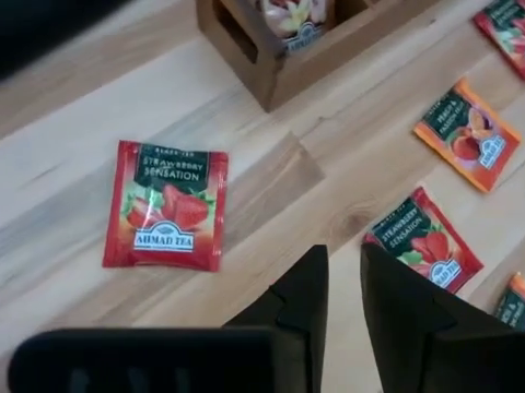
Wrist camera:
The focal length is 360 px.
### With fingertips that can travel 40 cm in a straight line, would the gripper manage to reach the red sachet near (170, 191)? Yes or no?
Yes.

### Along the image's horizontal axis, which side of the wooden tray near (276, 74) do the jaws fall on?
Right.

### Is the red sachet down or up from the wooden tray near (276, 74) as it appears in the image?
Down.

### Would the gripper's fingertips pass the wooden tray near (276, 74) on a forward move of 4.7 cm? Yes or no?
No.

